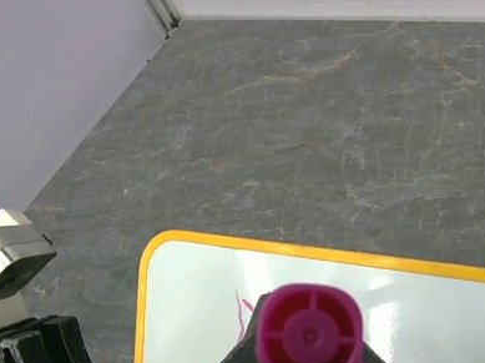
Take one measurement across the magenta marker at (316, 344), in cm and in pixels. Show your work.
Physical size ≈ 1.5 cm
Edges: (257, 344), (362, 344)
Size in the image = 362 − 257 = 105 px
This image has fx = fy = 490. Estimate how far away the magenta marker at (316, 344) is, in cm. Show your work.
Distance from the camera = focal length × physical size / size in the image = 490 × 1.5 / 105 = 7.0 cm
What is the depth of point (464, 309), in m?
0.20
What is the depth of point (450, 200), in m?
0.44
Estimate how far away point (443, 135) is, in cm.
48.0
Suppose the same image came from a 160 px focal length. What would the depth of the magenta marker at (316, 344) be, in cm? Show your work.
Distance from the camera = focal length × physical size / size in the image = 160 × 1.5 / 105 = 2.3 cm
